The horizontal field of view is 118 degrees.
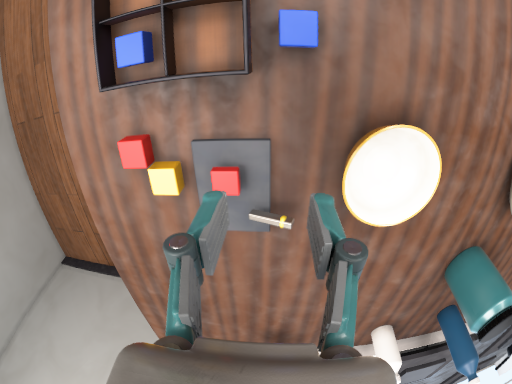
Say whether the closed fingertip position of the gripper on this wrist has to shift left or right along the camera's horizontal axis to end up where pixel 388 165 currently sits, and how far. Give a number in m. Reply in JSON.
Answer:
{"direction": "right", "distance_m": 0.170}

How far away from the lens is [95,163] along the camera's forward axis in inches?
13.16

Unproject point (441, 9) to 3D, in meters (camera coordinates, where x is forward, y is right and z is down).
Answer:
(0.188, 0.232, -0.229)

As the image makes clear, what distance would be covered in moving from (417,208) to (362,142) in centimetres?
13.2

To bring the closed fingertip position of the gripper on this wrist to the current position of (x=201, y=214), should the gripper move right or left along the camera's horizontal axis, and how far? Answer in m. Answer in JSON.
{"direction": "left", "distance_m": 0.033}

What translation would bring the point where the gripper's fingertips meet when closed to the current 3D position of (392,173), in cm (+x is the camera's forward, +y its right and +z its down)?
(16.7, 17.9, -4.2)

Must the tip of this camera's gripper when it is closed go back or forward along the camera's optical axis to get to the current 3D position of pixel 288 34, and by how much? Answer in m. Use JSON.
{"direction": "forward", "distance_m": 0.079}

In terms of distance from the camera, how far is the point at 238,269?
42.2 cm

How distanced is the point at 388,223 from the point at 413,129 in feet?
0.418

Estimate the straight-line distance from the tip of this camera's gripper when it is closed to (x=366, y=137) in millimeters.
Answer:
175

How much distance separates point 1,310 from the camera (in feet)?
3.402

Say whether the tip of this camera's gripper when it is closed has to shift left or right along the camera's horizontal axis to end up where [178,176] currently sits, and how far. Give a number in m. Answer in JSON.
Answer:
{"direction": "left", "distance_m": 0.109}

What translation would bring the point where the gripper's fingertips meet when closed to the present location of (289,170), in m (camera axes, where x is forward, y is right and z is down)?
(0.185, 0.037, -0.045)

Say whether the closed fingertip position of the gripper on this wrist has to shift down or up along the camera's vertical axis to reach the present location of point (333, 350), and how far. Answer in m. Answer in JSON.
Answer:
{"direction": "down", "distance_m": 0.028}

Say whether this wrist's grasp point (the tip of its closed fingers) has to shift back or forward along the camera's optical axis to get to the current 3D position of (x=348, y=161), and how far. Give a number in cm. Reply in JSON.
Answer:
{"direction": "forward", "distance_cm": 12.1}

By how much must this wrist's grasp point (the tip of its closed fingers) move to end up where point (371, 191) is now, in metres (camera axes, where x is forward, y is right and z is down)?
(0.178, 0.151, -0.018)

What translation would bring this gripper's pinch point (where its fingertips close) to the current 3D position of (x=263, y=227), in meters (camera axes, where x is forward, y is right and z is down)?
(0.222, 0.005, 0.035)

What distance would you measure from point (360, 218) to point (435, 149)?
0.420ft

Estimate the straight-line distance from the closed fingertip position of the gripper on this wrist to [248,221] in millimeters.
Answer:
221

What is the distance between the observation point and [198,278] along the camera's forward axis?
108 millimetres
